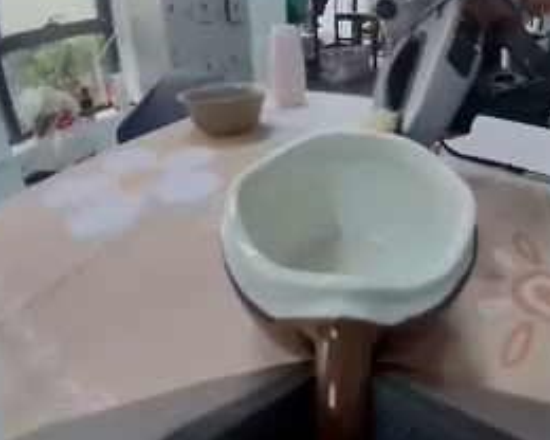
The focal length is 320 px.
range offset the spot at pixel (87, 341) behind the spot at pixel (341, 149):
2 centimeters.
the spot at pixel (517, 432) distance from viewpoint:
5 centimeters.
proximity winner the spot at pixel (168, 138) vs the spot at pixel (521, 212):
The spot at pixel (521, 212).
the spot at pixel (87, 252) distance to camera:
22 centimeters.
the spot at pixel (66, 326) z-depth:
16 centimeters.
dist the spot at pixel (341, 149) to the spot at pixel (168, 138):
33 centimeters.
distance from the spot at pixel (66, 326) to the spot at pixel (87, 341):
2 centimeters.
